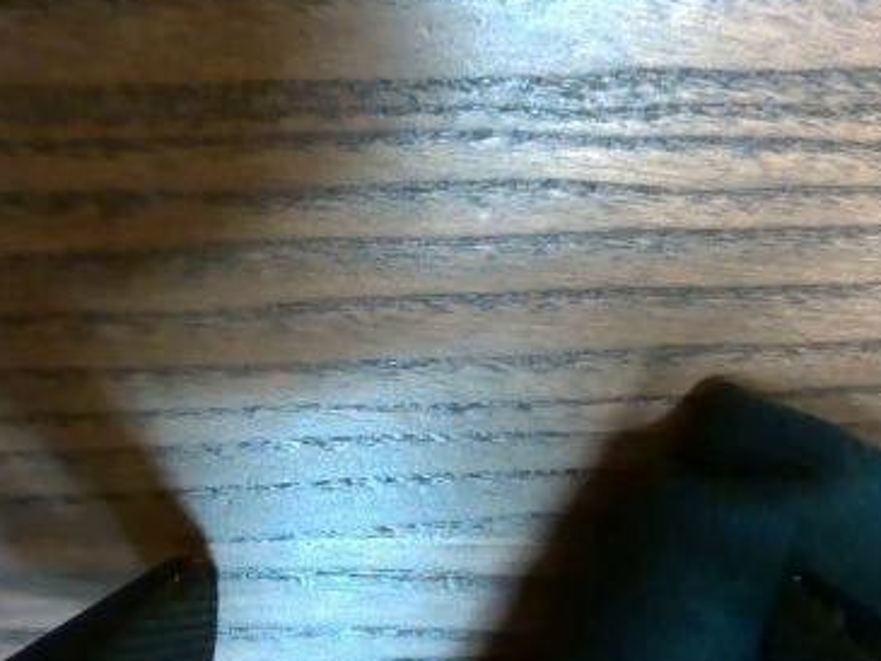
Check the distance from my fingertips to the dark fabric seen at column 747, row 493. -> 1.4 in, roughly.
